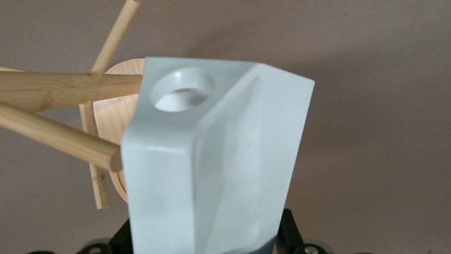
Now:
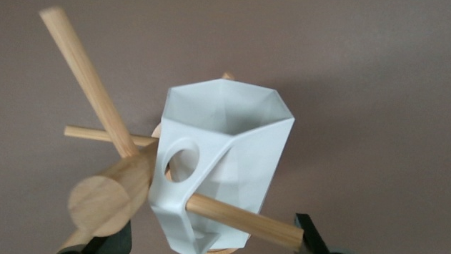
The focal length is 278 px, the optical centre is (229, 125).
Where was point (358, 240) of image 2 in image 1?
[317, 204]
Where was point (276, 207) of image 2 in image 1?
hidden
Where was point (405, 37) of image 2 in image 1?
out of view
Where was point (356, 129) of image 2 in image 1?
[319, 86]
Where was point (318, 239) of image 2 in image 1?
on the gripper
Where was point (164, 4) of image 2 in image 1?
out of view
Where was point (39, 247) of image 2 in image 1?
out of view
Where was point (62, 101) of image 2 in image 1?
[0, 48]
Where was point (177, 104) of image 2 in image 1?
moved
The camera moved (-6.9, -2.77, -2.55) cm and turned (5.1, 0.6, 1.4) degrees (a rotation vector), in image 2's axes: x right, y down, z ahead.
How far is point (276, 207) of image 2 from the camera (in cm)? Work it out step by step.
In image 1: hidden, so can't triangulate
Depth ≈ 40.9 cm
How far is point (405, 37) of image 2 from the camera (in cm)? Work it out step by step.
In image 1: out of view, so can't triangulate
Depth ≈ 39.3 cm
